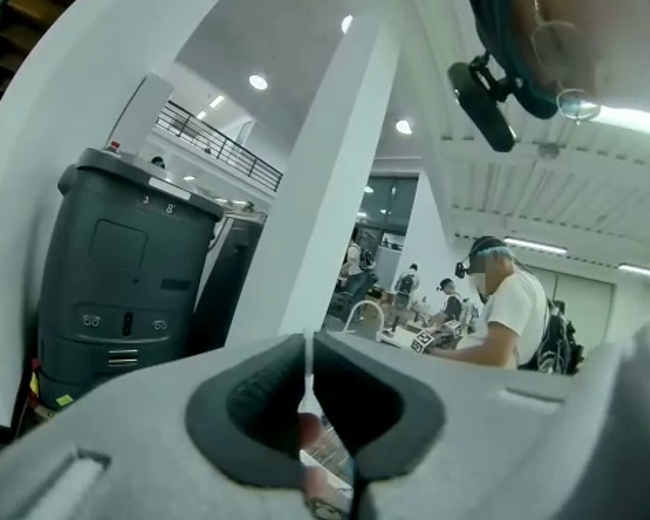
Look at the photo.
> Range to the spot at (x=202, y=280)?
115.9 cm.
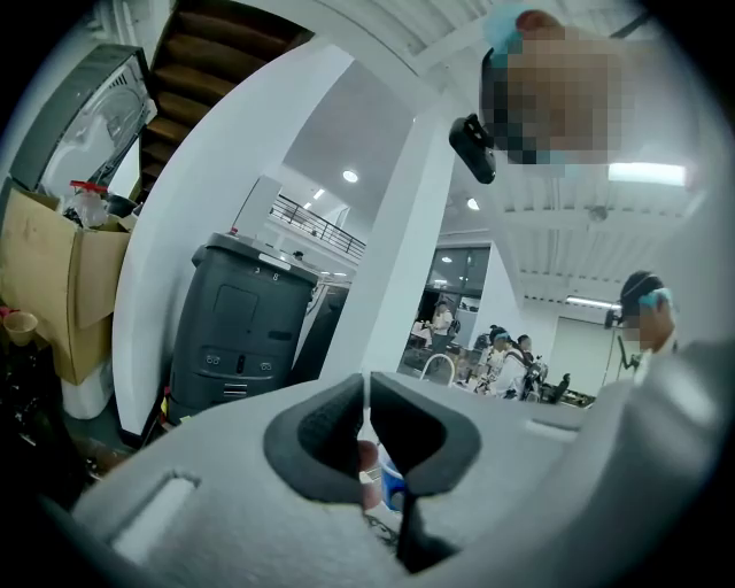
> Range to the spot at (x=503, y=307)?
419.1 cm.
